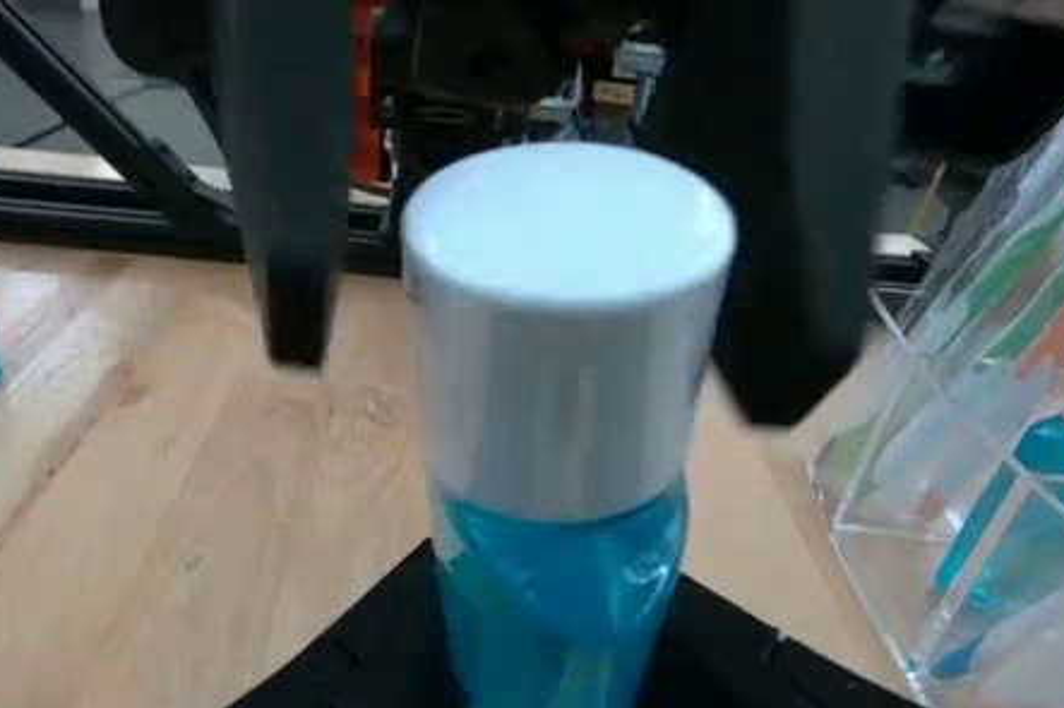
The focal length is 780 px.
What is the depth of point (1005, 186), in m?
0.263
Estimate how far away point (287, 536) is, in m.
0.268
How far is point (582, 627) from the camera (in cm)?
6.4
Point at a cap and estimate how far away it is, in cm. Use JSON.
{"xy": [570, 238], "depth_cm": 5.1}
